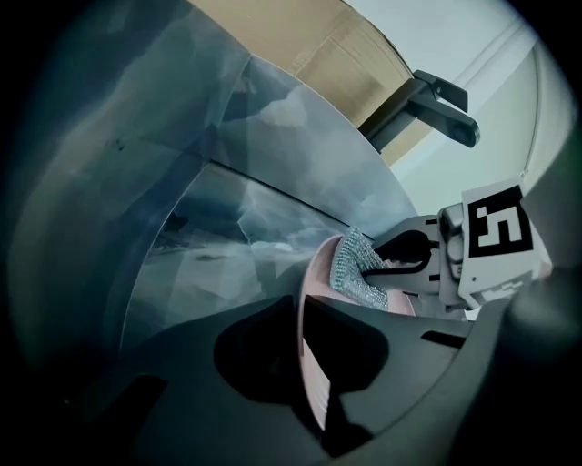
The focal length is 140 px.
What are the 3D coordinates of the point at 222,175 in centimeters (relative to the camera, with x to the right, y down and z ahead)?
(-8.8, -7.0, 15.3)

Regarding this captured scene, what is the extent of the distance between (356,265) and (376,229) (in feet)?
0.60

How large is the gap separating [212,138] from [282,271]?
16.0 centimetres

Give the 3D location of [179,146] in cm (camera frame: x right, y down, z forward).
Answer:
(-7.4, -5.5, 6.6)

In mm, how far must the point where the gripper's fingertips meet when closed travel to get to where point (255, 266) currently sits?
47

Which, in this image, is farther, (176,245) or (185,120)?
(176,245)

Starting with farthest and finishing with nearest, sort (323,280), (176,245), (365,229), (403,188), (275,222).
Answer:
(365,229) > (403,188) > (275,222) > (323,280) > (176,245)

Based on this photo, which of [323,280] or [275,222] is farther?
[275,222]

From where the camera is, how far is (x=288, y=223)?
0.573 ft

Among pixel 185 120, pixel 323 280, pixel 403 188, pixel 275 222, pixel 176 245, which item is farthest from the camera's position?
pixel 403 188

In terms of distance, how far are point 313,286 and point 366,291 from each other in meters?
0.08

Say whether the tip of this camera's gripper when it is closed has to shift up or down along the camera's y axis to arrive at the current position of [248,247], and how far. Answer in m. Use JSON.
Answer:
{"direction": "up", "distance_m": 0.039}

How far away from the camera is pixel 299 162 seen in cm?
16.3

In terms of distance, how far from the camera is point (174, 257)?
3.09 inches

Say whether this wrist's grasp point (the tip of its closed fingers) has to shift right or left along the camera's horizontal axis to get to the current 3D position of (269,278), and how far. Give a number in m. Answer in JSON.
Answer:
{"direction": "left", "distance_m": 0.029}

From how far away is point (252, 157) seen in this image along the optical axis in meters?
0.15

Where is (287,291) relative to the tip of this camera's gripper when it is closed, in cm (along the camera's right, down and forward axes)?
(-1.3, 0.2, 0.9)

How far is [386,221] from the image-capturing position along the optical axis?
273mm

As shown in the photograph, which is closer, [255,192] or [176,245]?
[176,245]

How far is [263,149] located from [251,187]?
0.05m

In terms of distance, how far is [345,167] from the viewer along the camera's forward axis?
17.0cm

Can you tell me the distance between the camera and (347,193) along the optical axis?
0.21 m

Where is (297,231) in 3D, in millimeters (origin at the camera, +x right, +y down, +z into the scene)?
(6, 1, 176)

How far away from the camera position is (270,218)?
0.16m

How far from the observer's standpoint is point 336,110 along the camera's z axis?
112 mm

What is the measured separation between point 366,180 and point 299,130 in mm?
123

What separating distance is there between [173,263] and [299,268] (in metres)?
0.11
